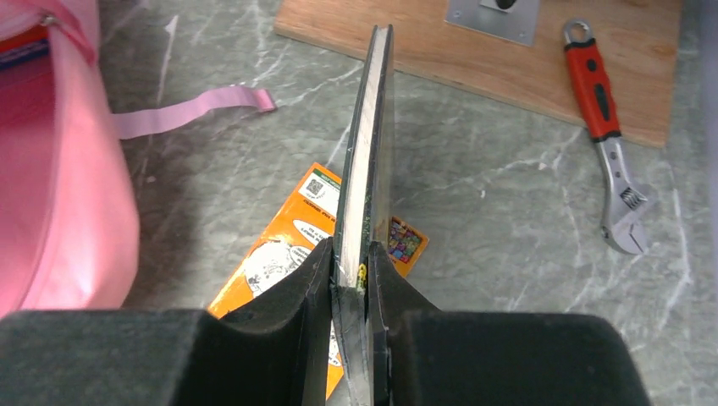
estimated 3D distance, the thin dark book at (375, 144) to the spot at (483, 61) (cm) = 29
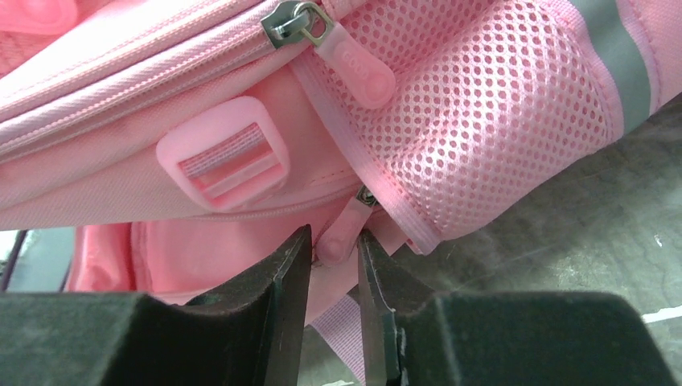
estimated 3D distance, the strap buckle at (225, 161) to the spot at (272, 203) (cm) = 3
